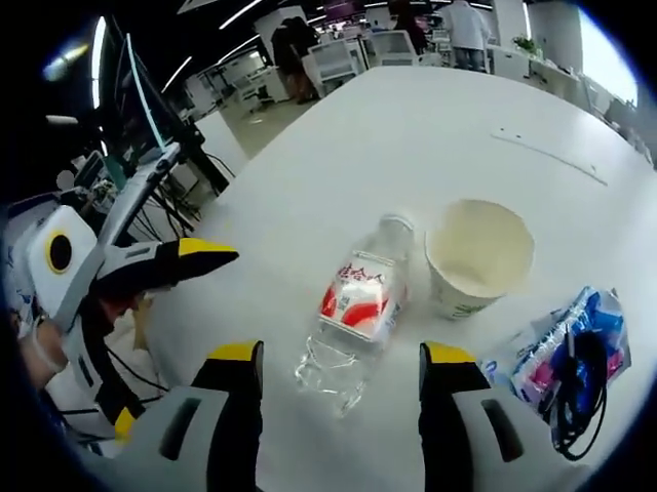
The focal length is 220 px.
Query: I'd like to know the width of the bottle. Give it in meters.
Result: To fit around the bottle, the fingers should spread 0.051 m.
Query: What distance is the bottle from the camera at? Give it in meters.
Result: Seen from the camera, the bottle lies at a depth of 0.135 m.
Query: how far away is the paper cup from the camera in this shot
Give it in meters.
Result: In this image, the depth of the paper cup is roughly 0.145 m.
